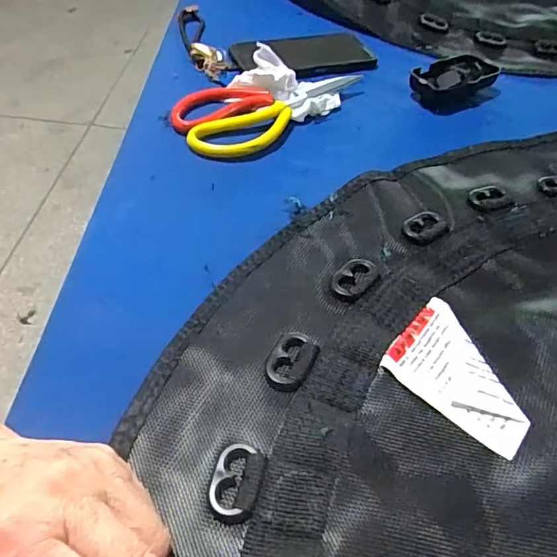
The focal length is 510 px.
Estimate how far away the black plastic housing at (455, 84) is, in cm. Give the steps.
Opposite edges: (415, 96), (500, 68)
True span ~ 10.1 cm
Apparent span = sqrt((500 - 415)**2 + (96 - 68)**2) = 89 px
Depth = focal length * true span / apparent span = 510 * 10.1 / 89 = 57.9 cm
